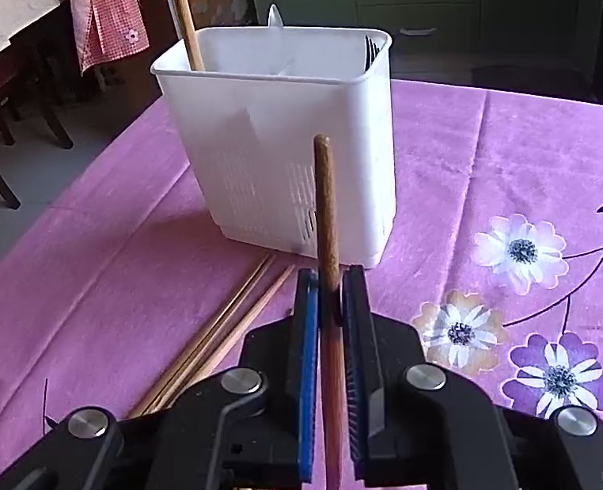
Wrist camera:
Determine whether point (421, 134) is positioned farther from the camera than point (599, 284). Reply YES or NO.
YES
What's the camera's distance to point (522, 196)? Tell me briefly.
Somewhere near 0.371m.
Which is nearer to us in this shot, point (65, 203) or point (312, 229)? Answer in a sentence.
Point (312, 229) is in front.
